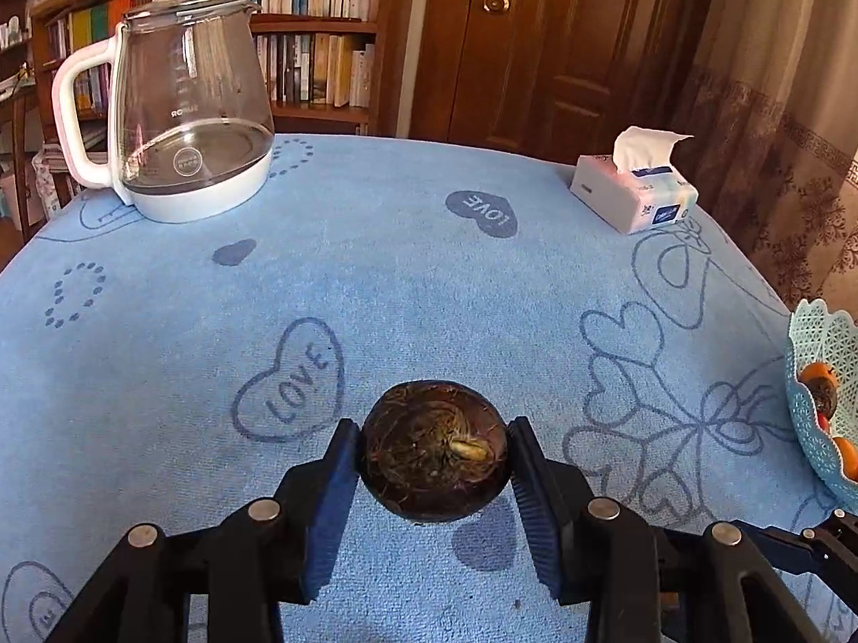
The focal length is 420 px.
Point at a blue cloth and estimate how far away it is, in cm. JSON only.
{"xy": [141, 371], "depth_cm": 19.9}
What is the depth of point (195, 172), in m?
0.279
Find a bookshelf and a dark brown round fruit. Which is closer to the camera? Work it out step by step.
Bookshelf: at (386, 32), depth ≈ 92.8 cm
Dark brown round fruit: at (435, 461), depth ≈ 10.3 cm
Comparison: 10.3 < 92.8
Closer: dark brown round fruit
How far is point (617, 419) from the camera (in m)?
0.229
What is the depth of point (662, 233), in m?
0.404
